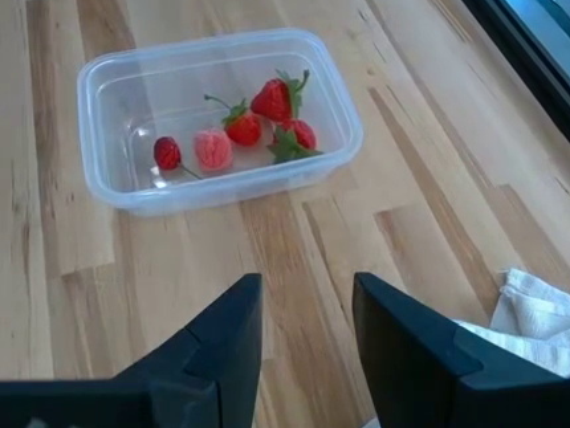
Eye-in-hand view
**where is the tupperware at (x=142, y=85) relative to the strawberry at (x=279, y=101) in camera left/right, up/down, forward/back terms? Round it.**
Left by 4 inches, up by 0 inches, back by 1 inch.

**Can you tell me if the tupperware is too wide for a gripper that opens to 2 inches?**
Yep.

